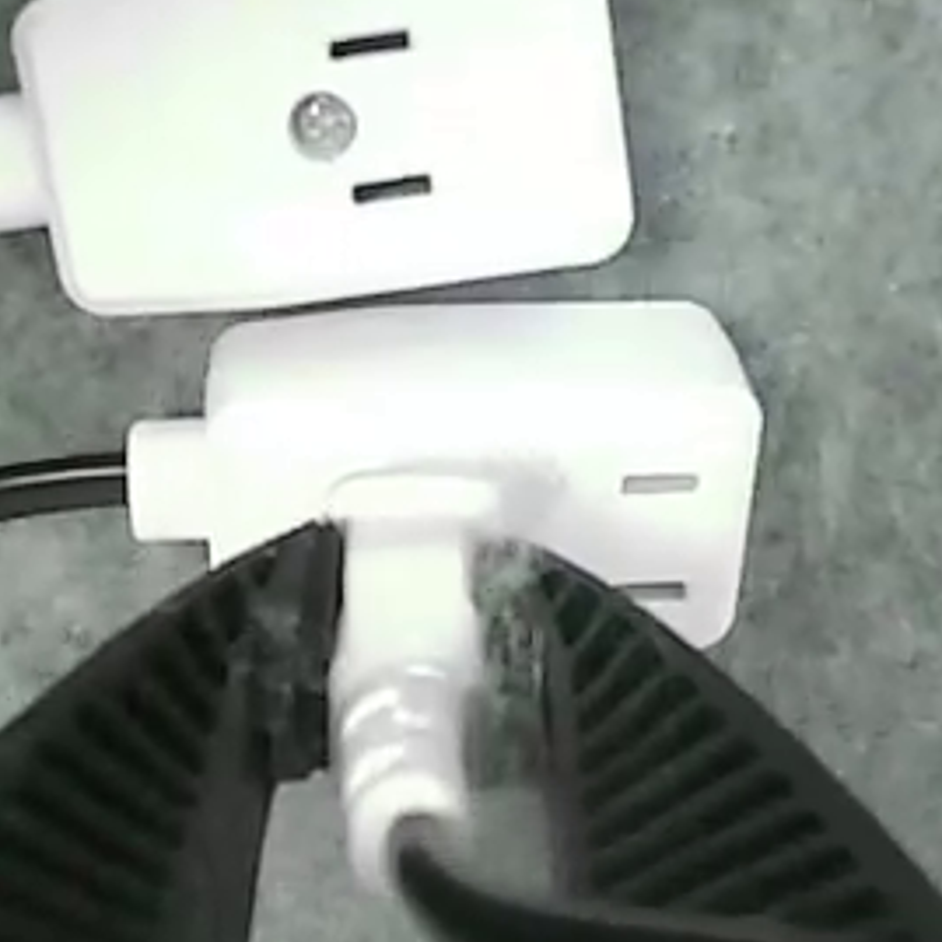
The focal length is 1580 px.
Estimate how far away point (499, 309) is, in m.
0.146
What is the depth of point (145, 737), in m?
0.100
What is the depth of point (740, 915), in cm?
8.4
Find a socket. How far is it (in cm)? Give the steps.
Position in the image: (618, 439)
Edge pixels: (204, 389), (753, 484)
Span in pixels = √((753 - 204)² + (484 - 389)²) = 557 px
Real span ≈ 5.0 cm
Distance from the camera = focal length × real span / span in pixels = 1580 × 5.0 / 557 = 14.2 cm
